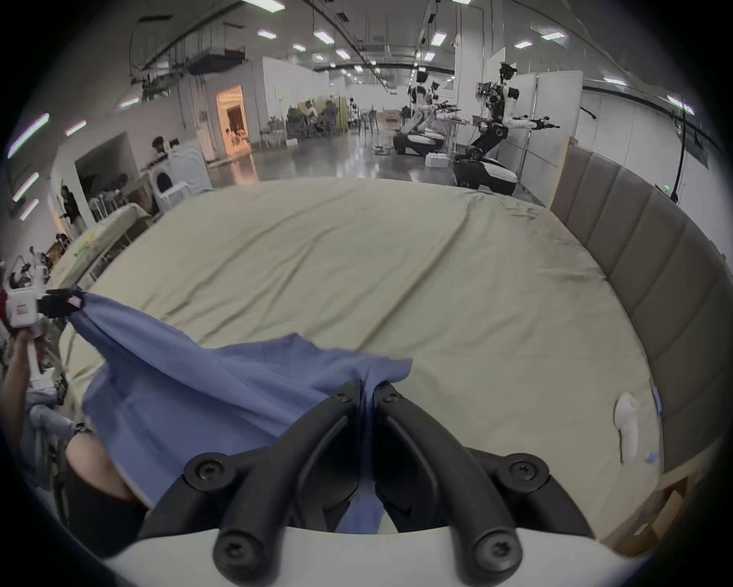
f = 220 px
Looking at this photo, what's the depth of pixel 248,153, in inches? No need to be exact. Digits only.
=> 194
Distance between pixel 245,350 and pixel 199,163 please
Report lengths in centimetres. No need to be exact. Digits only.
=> 306
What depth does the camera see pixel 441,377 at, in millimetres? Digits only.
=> 262
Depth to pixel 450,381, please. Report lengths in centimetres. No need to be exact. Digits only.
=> 26
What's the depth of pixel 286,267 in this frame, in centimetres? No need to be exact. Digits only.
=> 42
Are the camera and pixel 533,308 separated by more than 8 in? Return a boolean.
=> true
